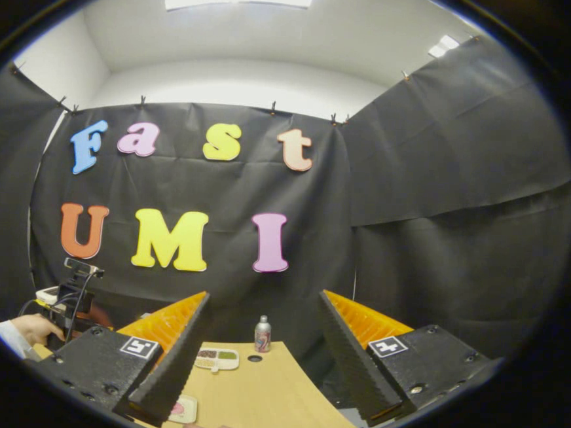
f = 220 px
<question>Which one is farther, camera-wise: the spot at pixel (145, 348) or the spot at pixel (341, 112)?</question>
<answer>the spot at pixel (341, 112)</answer>
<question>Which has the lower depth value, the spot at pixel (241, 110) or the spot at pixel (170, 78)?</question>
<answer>the spot at pixel (241, 110)</answer>
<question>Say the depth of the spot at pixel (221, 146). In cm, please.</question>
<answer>approx. 97.8 cm</answer>
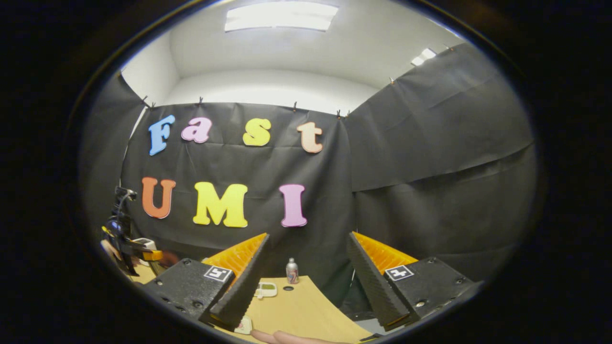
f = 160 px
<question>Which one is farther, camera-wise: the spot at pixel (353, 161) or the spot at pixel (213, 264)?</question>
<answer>the spot at pixel (353, 161)</answer>
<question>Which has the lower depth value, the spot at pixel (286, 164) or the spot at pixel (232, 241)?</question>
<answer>the spot at pixel (232, 241)</answer>
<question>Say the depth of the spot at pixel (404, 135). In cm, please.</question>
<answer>approx. 67.1 cm</answer>
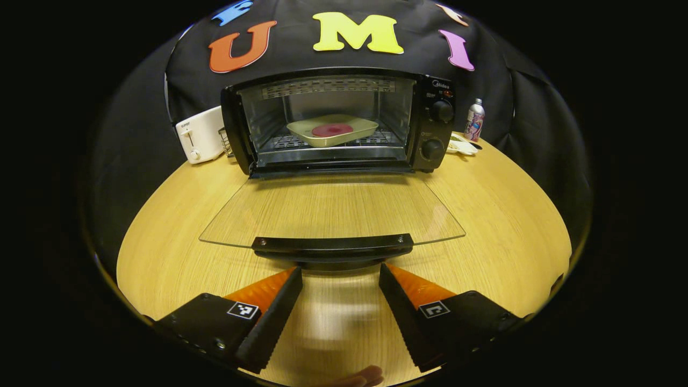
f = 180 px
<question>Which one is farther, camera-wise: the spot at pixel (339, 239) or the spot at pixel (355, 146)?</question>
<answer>the spot at pixel (355, 146)</answer>
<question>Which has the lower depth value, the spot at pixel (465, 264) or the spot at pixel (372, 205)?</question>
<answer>the spot at pixel (465, 264)</answer>
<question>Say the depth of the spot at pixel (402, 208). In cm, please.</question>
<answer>approx. 22.5 cm</answer>
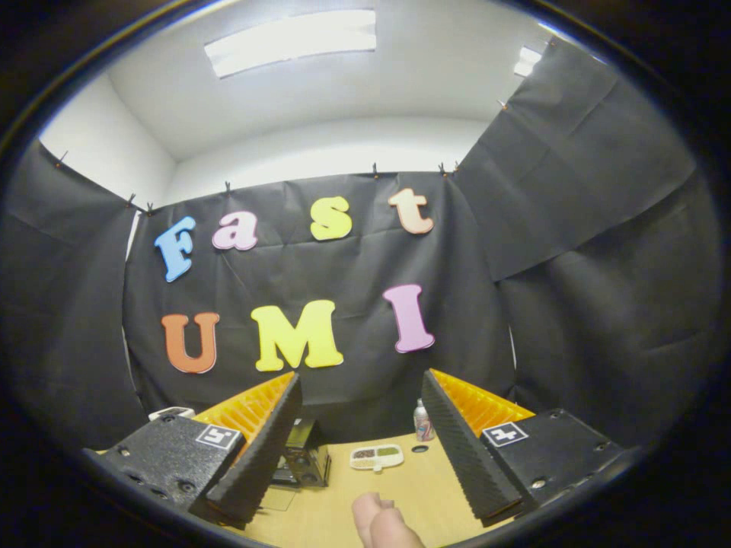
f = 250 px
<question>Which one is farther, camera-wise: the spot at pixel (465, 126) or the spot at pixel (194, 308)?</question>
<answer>the spot at pixel (465, 126)</answer>
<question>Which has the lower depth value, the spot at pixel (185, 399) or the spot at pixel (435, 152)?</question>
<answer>the spot at pixel (185, 399)</answer>
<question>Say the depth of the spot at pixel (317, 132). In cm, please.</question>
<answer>approx. 177.2 cm</answer>
